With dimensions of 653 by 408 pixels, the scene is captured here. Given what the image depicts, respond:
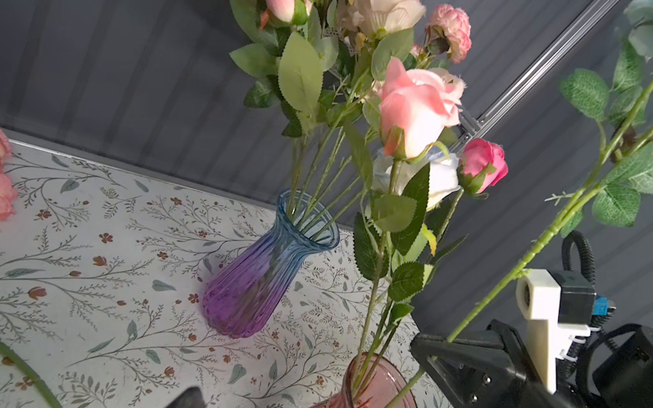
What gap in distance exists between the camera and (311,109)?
341 millimetres

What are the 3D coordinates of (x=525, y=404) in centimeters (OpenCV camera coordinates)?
(5.7, 5.4, 8.4)

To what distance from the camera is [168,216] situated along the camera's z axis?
587 millimetres

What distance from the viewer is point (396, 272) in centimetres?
24.5

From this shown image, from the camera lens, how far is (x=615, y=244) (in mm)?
627

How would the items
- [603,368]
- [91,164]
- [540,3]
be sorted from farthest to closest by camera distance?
[540,3] → [91,164] → [603,368]

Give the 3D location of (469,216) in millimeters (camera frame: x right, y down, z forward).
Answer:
(415, 35, 883)

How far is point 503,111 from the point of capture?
86.7 cm

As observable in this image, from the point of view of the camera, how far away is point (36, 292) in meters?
0.396

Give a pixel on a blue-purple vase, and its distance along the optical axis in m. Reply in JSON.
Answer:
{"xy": [261, 275], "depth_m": 0.446}

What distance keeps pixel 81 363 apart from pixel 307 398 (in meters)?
0.298

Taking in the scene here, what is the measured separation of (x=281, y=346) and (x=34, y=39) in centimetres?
53.1

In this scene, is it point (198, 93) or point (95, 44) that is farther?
point (198, 93)

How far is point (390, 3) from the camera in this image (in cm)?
33.8

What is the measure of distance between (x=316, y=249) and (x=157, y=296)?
0.242m

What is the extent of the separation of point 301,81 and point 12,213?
396 millimetres

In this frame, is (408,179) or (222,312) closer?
(408,179)

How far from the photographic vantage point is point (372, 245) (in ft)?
0.816
